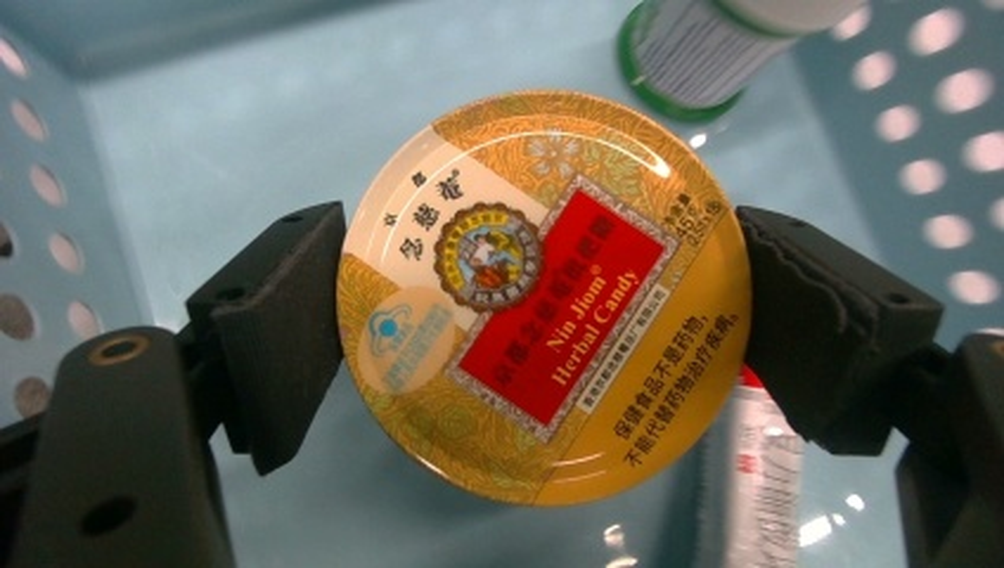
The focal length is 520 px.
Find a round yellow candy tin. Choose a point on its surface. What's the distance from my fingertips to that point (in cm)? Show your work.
Where the fingertips would meet: at (524, 261), depth: about 10.8 cm
Round yellow candy tin: at (545, 268), depth: about 7.9 cm
Forward = object depth - fingertip depth = 7.9 - 10.8 = -2.9 cm
Right of the fingertips: about 0.2 cm
Down from the fingertips: about 0.2 cm
Straight-line distance = sqrt(forward^2 + right^2 + down^2) = sqrt((-2.9)^2 + 0.2^2 + 0.2^2) = 2.9 cm
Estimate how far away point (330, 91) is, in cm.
13.6
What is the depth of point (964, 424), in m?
0.06
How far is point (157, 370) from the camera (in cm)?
6.3
